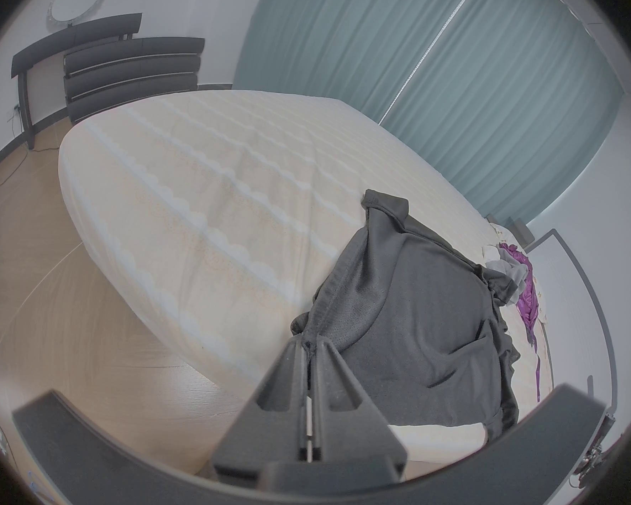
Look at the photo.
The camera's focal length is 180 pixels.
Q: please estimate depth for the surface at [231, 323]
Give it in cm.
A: Around 13.5 cm
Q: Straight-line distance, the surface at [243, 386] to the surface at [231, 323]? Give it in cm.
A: Around 5.9 cm
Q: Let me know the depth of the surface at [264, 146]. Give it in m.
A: Around 0.285 m
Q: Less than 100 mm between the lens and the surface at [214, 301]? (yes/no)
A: No
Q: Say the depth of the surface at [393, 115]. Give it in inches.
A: Around 47.7 in
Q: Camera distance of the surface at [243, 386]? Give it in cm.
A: Around 13.3 cm
